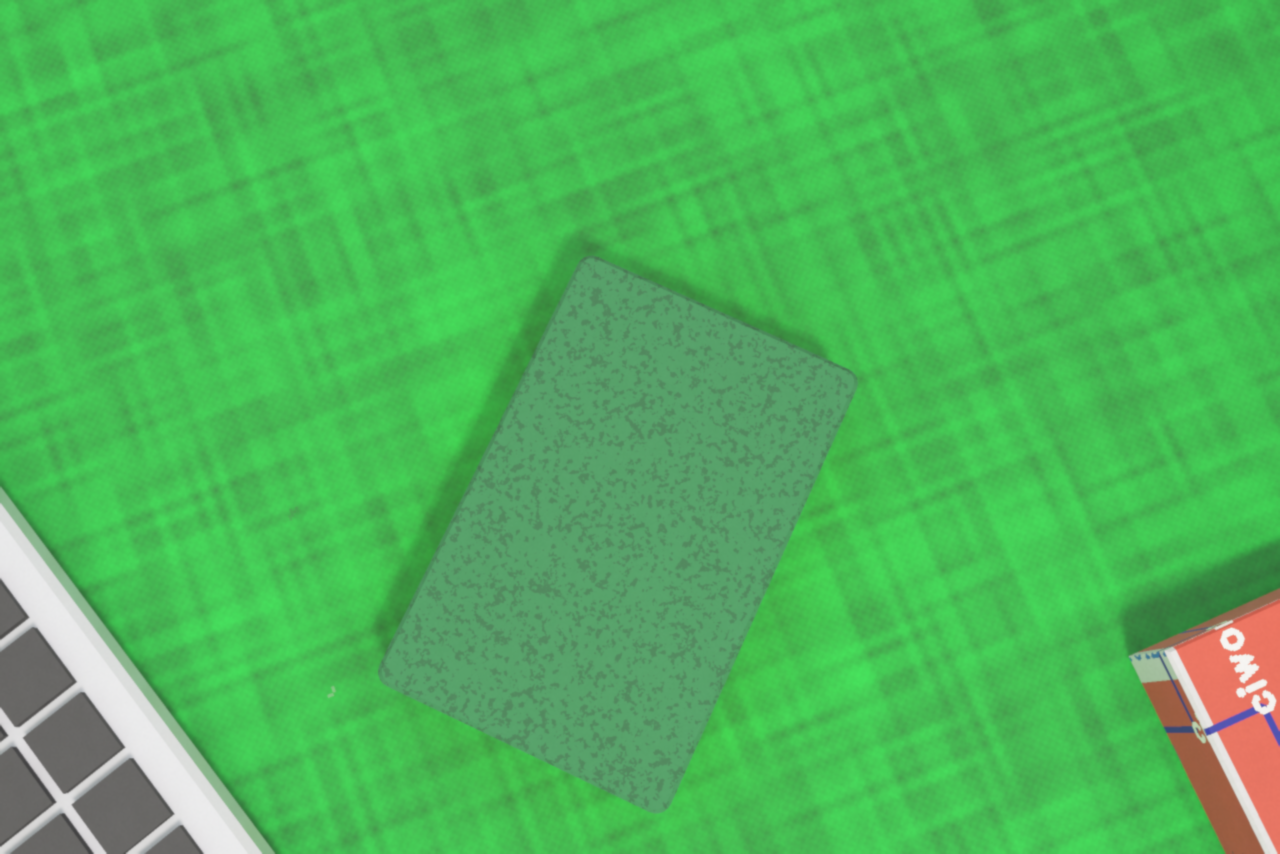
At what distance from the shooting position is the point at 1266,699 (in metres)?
0.331

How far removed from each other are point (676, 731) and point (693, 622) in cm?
2.4

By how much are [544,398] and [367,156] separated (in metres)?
0.089

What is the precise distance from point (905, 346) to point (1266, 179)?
0.104 meters

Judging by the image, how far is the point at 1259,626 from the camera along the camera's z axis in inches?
13.17

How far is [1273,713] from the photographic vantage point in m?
0.331

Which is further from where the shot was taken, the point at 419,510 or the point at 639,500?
the point at 419,510

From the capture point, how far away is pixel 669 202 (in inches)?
15.04

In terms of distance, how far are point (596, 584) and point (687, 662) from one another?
0.027m

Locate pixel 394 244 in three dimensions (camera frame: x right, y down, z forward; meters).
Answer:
(-0.062, -0.046, 0.379)

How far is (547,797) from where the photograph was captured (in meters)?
0.352

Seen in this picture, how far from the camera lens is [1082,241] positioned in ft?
1.247

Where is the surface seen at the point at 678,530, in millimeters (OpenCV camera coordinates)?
(9, 23, 338)

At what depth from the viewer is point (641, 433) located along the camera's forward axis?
0.342m

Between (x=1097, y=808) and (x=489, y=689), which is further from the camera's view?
(x=1097, y=808)

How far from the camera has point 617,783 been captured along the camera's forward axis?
32.6 centimetres

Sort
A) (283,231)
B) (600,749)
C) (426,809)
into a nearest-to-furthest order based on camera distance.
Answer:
1. (600,749)
2. (426,809)
3. (283,231)
